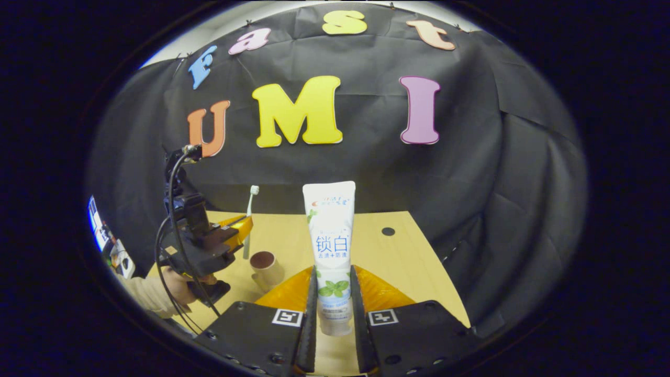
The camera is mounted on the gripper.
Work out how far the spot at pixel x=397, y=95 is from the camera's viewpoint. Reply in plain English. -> 482 mm from the camera.
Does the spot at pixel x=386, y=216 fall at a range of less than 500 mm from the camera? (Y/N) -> N.
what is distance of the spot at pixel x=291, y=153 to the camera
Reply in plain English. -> Maybe 632 mm.
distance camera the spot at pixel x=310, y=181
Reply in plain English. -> That's 685 mm.
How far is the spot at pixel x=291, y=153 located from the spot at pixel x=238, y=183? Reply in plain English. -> It's about 306 mm.
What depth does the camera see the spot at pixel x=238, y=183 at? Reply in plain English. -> Somewhere near 704 mm.
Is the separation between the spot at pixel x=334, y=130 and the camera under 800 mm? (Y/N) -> Y.
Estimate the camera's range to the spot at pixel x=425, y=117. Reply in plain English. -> Estimated at 511 mm.
